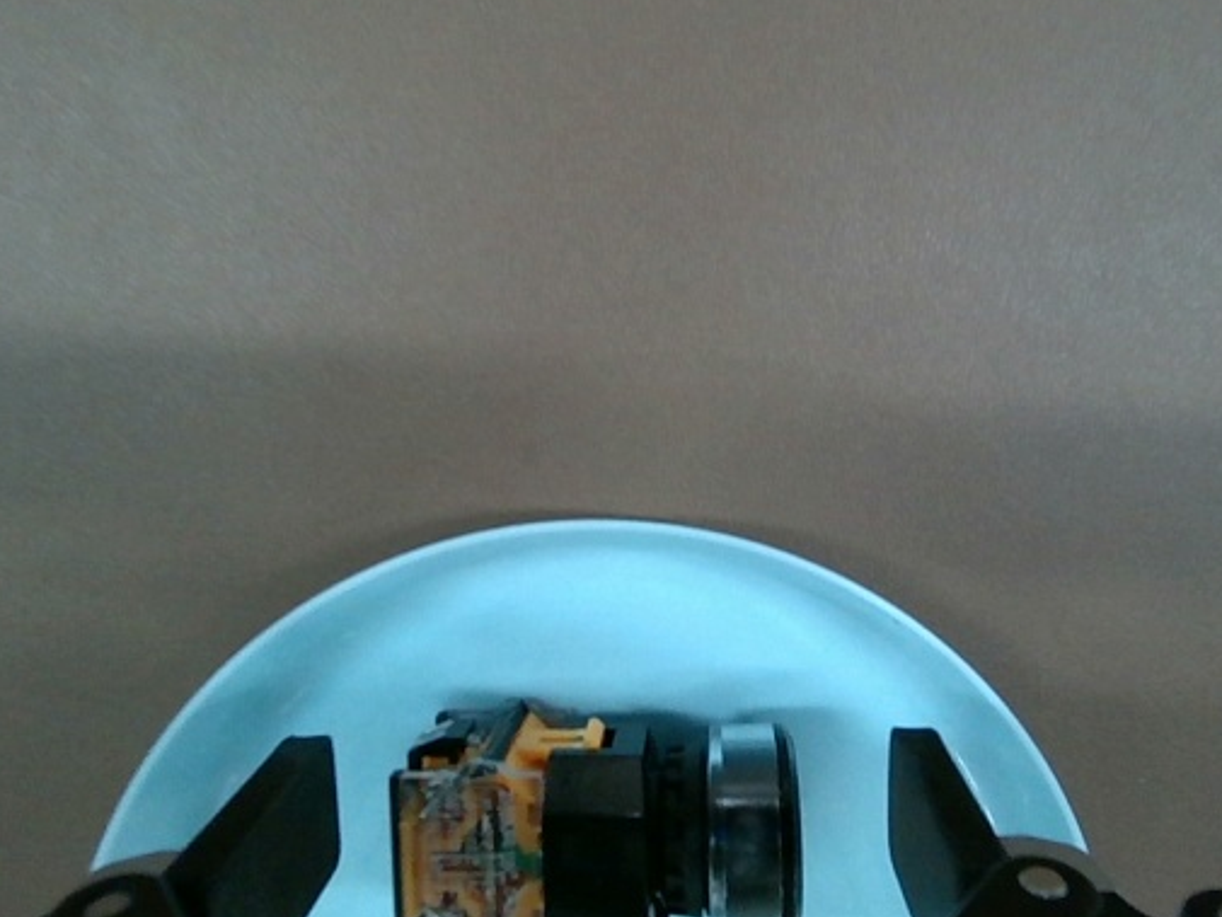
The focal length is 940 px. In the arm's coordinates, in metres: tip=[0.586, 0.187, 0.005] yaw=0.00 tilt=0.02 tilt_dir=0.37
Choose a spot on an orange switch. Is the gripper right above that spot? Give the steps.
Orange switch: pixel (596, 862)
Going straight down, the gripper lands at: (618, 752)
Gap right in the picture ≈ -0.003 m
Gap up in the picture ≈ -0.011 m
Picture right, in the arm's axes = (cos(yaw), sin(yaw)) = (cos(0.00), sin(0.00)) = (1.000, 0.000)
Picture up, in the arm's axes = (-sin(yaw), cos(yaw)) = (0.000, 1.000)
Move = gap right × picture right + gap up × picture up = -0.003 × (1.000, 0.000) + (-0.011) × (0.000, 1.000) = (-0.003, -0.011) m
Goal = tip + move = (0.586, 0.187) + (-0.003, -0.011) = (0.583, 0.176) m
Distance to move = √((-0.003)² + (-0.011)²) = 0.011 m
Lined up (within 0.02 m)? 0.011 < 0.02, so yes
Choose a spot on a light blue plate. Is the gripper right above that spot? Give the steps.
Light blue plate: pixel (620, 608)
Going straight down, the gripper lands at: (618, 752)
Gap right in the picture ≈ 0.001 m
Gap up in the picture ≈ 0.021 m
Picture right, in the arm's axes = (cos(yaw), sin(yaw)) = (cos(0.00), sin(0.00)) = (1.000, 0.000)
Picture up, in the arm's axes = (-sin(yaw), cos(yaw)) = (0.000, 1.000)
Move = gap right × picture right + gap up × picture up = 0.001 × (1.000, 0.000) + 0.021 × (0.000, 1.000) = (0.001, 0.021) m
Goal = tip + move = (0.586, 0.187) + (0.001, 0.021) = (0.587, 0.208) m
Distance to move = √(0.001² + 0.021²) = 0.021 m
Lined up (within 0.02 m)? 0.021 ≥ 0.02, so no
